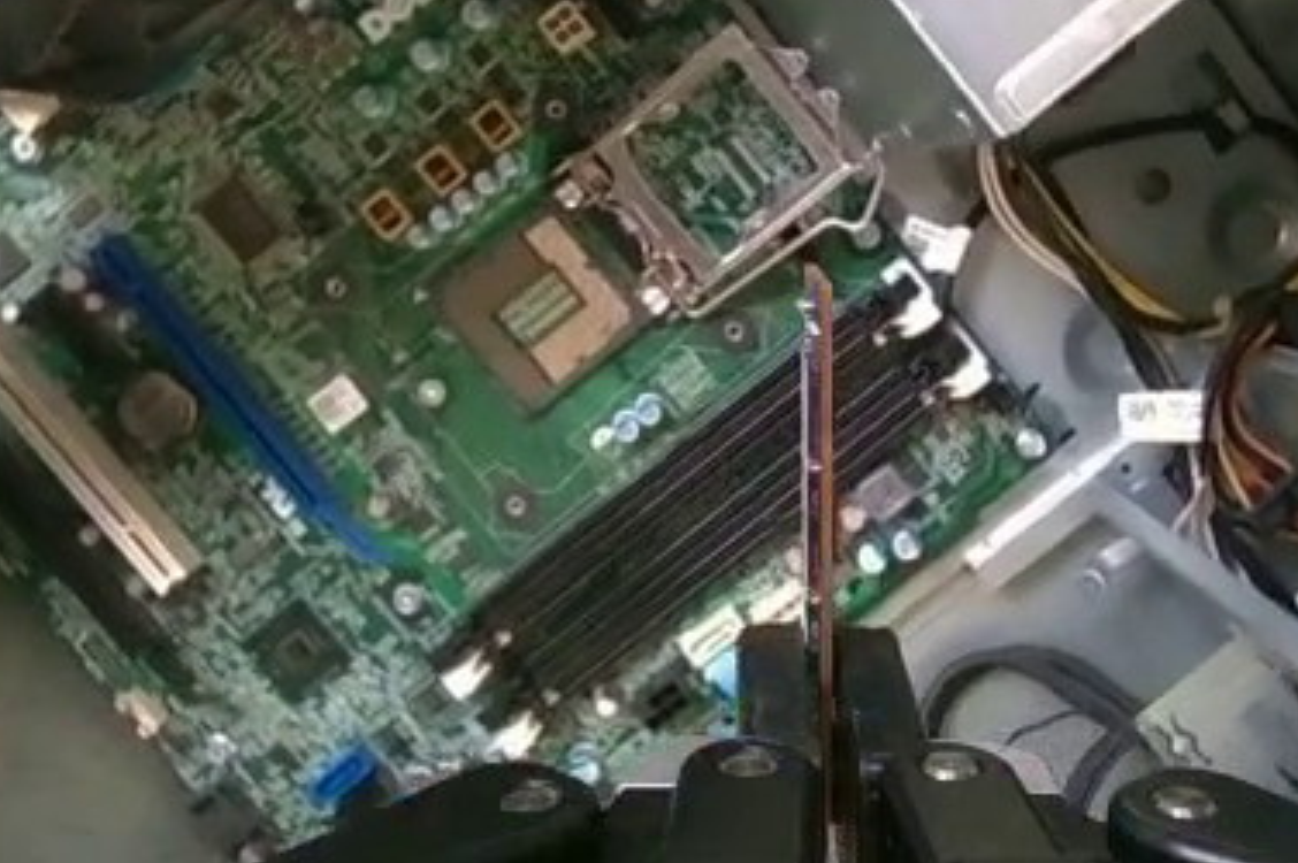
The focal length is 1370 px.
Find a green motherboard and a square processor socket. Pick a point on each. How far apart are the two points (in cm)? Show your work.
Green motherboard: pixel (450, 336), depth ≈ 36.3 cm
Square processor socket: pixel (533, 302), depth ≈ 36.3 cm
Difference across the image ≈ 2.4 cm
Depth difference = 36.3 − 36.3 = 0.0 cm
Total distance = √(difference across the image² + depth difference²) = √(2.4² + 0.0²) = 2.4 cm
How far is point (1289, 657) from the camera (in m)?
0.24
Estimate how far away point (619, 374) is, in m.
0.36
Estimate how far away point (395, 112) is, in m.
0.36
